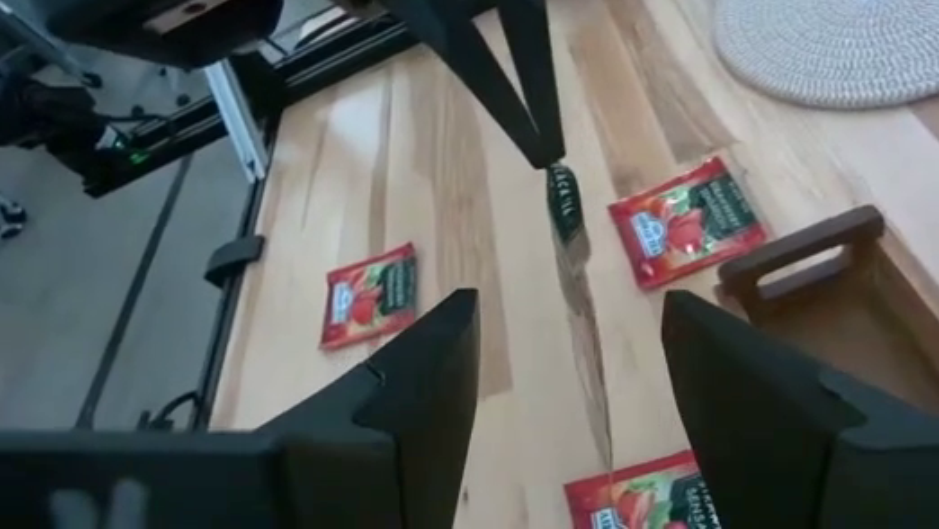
1. If a plan requires the round woven disc at (887, 4) to be left of the gripper in the camera view, is that requirement met?
No
2. Which side of the round woven disc at (887, 4), right or left from the camera's view, is nearer to the red sachet at (688, 225) for a hand to reach in?
Left
3. Which way should the camera turn, right or left, for the wooden tray at (860, 312) to still be visible after whatever is at the centre of the current view has left the frame?
Right
4. Does hugging the right side of the frame give more or less clearance from the wooden tray at (860, 312) than hugging the left side?
Less
5. To slide the red sachet at (688, 225) to the horizontal centre of the photo, which way should it move, left or right?
Left
